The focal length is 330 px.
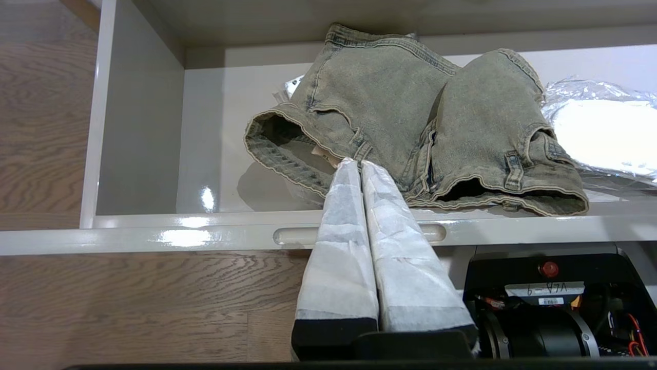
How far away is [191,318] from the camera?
1.488 ft

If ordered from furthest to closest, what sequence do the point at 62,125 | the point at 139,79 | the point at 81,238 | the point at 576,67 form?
1. the point at 62,125
2. the point at 576,67
3. the point at 139,79
4. the point at 81,238

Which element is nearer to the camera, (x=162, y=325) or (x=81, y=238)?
(x=81, y=238)

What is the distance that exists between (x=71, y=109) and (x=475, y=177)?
2.162 ft

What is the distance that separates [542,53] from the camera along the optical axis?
0.476m

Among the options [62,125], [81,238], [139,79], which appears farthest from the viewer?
[62,125]

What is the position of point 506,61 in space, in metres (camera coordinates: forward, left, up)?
(0.425, -0.227, 0.164)

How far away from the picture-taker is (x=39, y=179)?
1.883 ft

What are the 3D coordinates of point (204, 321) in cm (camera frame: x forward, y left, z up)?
(45.2, 17.2, -18.1)

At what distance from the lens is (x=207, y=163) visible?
0.468m

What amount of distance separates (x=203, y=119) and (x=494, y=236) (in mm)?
403

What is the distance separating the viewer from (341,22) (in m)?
0.456

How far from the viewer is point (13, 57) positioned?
1.937 ft

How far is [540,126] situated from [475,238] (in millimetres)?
135

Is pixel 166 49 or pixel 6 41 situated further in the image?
pixel 6 41

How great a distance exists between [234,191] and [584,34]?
0.550m

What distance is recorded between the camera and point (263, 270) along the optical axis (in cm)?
46.2

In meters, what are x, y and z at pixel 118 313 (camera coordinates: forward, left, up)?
(0.463, 0.296, -0.174)

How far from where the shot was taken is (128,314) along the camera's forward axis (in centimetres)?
46.1

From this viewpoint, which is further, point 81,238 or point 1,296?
point 1,296

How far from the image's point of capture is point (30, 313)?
49.7cm

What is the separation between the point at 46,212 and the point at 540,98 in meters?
0.773

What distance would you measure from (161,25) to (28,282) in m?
0.444
